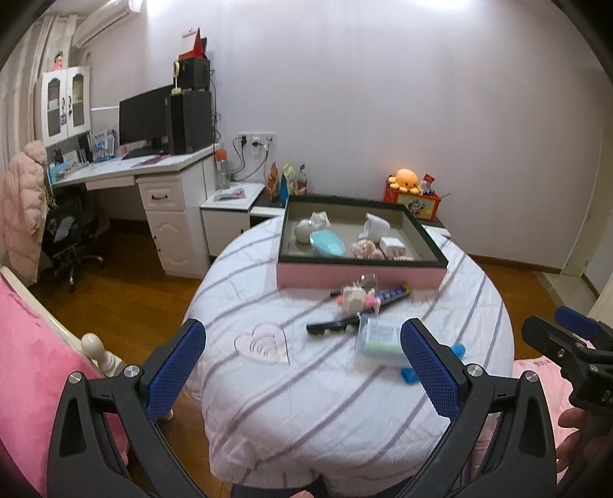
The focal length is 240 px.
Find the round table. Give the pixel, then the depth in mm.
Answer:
[290,387], 228 mm

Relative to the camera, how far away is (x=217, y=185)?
4.734 feet

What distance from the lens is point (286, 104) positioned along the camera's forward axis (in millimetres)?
1244

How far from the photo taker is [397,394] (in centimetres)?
21.7

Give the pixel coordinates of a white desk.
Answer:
(153, 184)

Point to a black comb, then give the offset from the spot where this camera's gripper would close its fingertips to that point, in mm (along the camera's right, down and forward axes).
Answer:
(331, 326), offset (40, 60, 158)

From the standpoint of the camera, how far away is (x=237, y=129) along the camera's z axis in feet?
4.440

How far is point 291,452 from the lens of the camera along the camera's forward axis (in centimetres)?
17.6

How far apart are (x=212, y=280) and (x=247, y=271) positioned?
61 millimetres

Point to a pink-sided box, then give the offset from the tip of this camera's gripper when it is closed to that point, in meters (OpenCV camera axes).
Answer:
(358,271), offset (0.087, -0.006, 0.215)

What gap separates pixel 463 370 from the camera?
63 mm

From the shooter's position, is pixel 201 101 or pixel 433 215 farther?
pixel 433 215

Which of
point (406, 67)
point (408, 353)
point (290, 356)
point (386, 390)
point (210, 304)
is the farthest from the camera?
point (406, 67)

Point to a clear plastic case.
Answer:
[377, 339]

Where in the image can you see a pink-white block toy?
(354, 300)

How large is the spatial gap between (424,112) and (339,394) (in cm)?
158.1

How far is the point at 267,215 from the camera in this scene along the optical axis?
1.272 m

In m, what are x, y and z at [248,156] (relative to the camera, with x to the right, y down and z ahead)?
(-0.346, -0.634, 1.442)

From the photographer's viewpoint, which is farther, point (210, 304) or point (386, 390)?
point (210, 304)

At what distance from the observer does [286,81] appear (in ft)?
3.798

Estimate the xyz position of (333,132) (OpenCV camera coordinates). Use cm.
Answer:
(20.2, -74.0, 132.1)

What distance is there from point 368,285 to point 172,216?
1154 mm

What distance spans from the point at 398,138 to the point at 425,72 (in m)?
0.517
